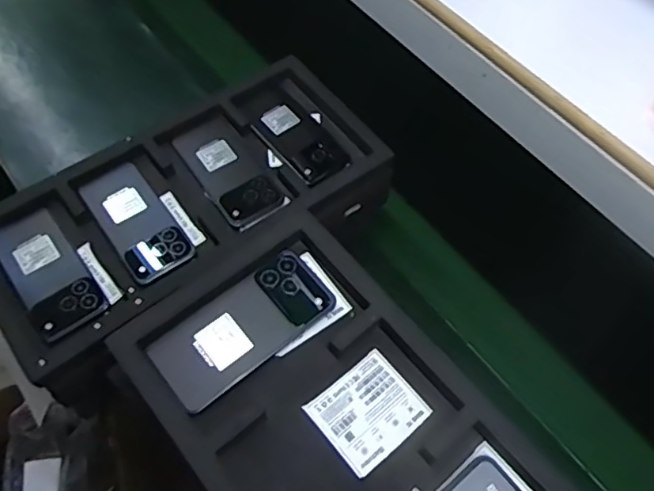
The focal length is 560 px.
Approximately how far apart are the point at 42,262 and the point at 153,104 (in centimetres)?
44.3

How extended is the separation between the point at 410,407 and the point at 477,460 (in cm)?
6.6

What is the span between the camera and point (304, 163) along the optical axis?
71.5 centimetres

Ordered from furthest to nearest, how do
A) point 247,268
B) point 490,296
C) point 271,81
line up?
point 490,296, point 271,81, point 247,268

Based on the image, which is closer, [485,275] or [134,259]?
[134,259]

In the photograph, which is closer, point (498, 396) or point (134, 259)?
point (134, 259)

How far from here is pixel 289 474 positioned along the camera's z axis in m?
0.44

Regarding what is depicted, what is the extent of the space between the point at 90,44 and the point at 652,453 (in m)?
1.18

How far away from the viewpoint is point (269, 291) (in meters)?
0.52

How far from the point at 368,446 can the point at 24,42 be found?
100.8 cm

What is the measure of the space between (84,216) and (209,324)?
0.26 metres

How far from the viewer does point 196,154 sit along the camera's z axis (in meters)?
0.71

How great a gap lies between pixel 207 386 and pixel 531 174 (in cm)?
60.2

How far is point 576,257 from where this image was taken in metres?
0.85

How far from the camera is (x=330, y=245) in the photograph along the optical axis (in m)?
0.54

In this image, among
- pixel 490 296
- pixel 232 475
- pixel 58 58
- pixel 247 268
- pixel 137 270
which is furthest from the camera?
pixel 58 58

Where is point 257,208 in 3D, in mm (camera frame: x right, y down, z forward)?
(-85, -45, 677)

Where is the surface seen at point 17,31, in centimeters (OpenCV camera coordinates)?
(-59.1, -40.9, 104.9)

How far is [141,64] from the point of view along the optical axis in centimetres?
102.2

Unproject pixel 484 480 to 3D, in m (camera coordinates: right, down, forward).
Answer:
(0.124, 0.185, 0.441)

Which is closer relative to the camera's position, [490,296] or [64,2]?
[490,296]

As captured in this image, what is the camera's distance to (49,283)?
605mm

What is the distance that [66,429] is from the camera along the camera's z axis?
96.9 cm
